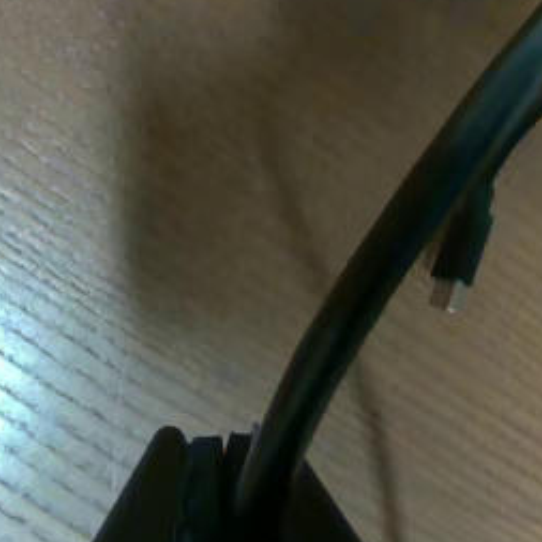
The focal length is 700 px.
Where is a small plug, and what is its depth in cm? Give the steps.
Pixel: (470, 226)
Edge pixels: (441, 304), (484, 183)
Span in pixels = sqrt((484 - 441)**2 + (304 - 183)**2) = 128 px
Actual span ~ 3.2 cm
Distance from the camera = focal length * actual span / span in pixels = 700 * 3.2 / 128 = 17.5 cm
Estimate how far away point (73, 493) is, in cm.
17.1
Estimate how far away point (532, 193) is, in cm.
17.8
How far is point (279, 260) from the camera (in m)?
0.17
